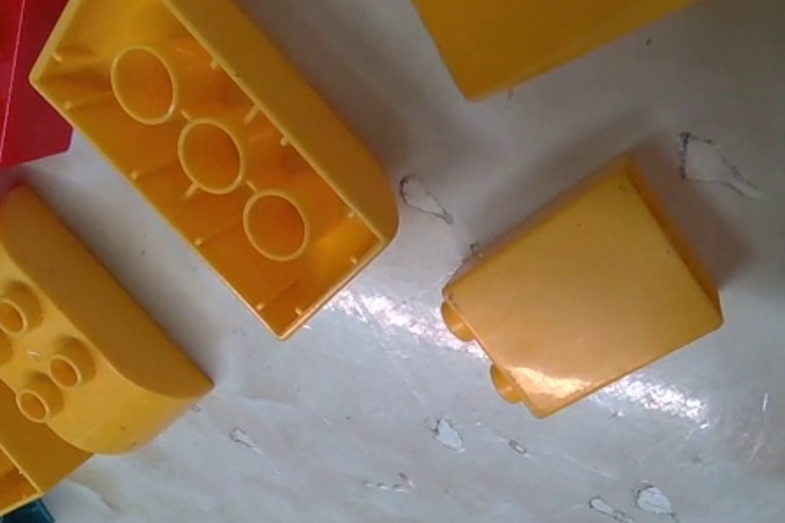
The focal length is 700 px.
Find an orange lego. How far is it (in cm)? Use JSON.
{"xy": [41, 316], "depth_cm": 15.1}
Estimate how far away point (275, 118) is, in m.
0.111
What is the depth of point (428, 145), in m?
0.130
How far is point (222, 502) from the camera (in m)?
0.190
